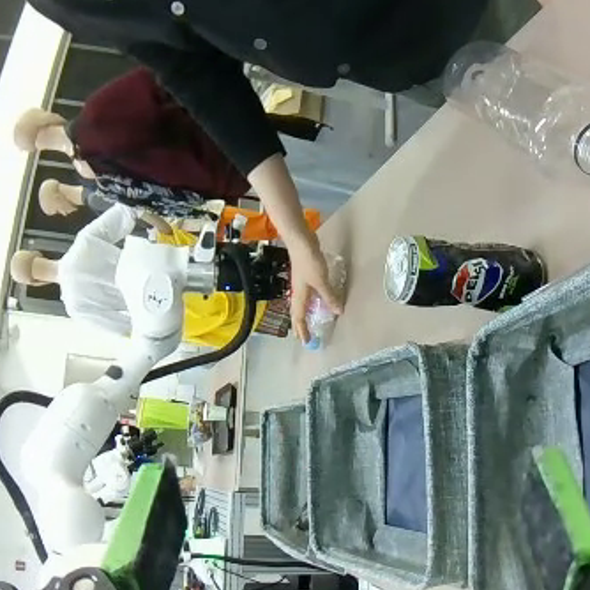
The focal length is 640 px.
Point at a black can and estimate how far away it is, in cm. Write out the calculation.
Pixel: (430, 272)
Endpoints: (463, 303), (468, 245)
Span in pixels = √((468 − 463)² + (303 − 245)²) = 58 px
Actual span ≈ 4.8 cm
Distance from the camera = focal length × actual span ÷ span in pixels = 640 × 4.8 ÷ 58 = 53.0 cm
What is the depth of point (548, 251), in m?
0.534
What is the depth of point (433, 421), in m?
0.519
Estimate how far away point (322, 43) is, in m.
0.713
